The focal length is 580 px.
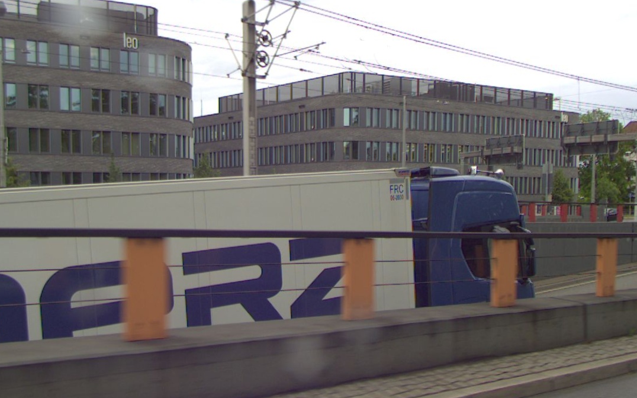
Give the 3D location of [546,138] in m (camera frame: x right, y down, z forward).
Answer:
(30.65, -7.81, 83.73)

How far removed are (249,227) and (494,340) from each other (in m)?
2.74

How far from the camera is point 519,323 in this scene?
6.34m

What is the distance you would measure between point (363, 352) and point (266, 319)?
1661 mm

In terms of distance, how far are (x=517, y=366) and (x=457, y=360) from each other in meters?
0.89

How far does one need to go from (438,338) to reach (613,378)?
6.72ft

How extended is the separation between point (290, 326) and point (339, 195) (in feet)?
5.17

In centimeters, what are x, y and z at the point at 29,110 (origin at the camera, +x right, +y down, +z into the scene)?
(-2505, -739, 4845)

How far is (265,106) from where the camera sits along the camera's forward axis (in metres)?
74.3

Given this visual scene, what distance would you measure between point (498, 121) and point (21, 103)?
187ft

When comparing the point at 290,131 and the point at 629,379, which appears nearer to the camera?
the point at 629,379

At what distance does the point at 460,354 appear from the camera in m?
5.76

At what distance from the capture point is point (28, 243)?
191 inches

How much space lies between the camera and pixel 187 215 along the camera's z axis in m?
5.77

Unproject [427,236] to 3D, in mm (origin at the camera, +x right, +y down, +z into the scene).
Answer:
(1480, 495, 8271)

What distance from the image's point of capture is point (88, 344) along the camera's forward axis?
17.0 feet

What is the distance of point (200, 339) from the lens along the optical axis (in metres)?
5.85

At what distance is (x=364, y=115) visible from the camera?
67.4 meters

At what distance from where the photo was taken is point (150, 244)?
5.53 m

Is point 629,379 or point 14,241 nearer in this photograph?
point 14,241

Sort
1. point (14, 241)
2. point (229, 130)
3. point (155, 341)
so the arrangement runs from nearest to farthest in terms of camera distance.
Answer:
point (155, 341) → point (14, 241) → point (229, 130)

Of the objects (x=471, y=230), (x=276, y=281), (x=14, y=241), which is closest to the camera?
(x=14, y=241)
